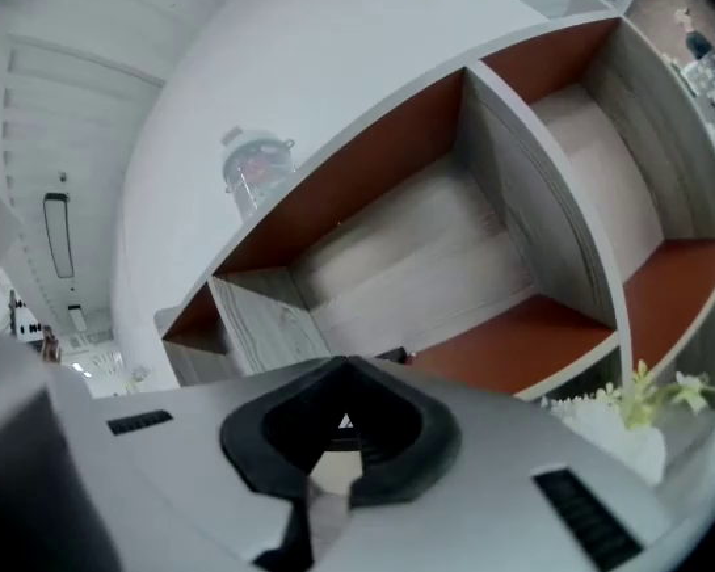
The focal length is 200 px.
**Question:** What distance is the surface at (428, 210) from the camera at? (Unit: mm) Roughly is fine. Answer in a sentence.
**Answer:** The camera sees the surface at (428, 210) at a depth of 224 mm.

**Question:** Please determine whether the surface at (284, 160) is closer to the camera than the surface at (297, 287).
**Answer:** Yep

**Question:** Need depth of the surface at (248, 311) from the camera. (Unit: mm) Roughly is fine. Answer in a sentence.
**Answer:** The estimated depth of the surface at (248, 311) from the camera is 215 mm.

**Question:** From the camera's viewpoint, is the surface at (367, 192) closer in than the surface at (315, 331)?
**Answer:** Yep

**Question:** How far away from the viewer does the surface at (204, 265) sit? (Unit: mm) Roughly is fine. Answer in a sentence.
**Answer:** The depth of the surface at (204, 265) is 415 mm.

